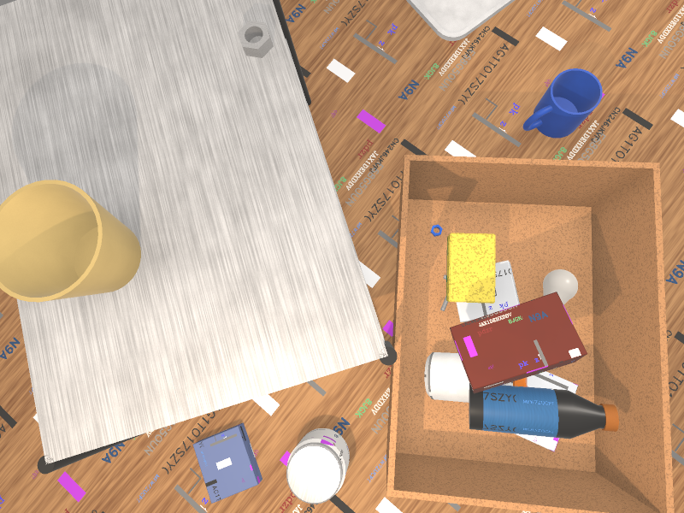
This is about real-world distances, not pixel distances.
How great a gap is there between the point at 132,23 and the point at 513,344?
19.55 inches

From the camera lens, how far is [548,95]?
2.209 ft

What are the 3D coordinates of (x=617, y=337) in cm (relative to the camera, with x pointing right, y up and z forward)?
(36.3, -10.6, 60.6)

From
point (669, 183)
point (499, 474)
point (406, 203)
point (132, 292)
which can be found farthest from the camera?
point (669, 183)

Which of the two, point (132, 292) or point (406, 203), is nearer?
point (132, 292)

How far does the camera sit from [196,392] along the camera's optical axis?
0.367m

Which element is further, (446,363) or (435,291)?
(435,291)

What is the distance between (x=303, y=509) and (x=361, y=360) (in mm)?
435

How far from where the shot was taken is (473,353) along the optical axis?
50.3 cm

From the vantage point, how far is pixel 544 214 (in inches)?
28.07

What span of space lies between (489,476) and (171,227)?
0.494 meters

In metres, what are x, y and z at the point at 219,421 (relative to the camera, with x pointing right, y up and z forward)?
(-0.189, -0.255, 0.708)

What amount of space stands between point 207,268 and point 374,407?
1.343 feet

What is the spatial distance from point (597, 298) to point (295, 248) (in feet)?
1.667

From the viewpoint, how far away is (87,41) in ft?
1.415

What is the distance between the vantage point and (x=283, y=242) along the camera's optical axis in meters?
0.381

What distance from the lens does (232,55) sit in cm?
41.5

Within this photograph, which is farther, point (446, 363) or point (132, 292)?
point (446, 363)

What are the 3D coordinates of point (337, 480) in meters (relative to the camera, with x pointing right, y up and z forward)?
(-0.006, -0.286, 0.588)

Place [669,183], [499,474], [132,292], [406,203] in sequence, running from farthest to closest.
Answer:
[669,183]
[499,474]
[406,203]
[132,292]

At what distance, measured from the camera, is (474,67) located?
2.516ft

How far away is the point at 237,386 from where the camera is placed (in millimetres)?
365

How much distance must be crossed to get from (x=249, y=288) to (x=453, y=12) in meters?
0.657
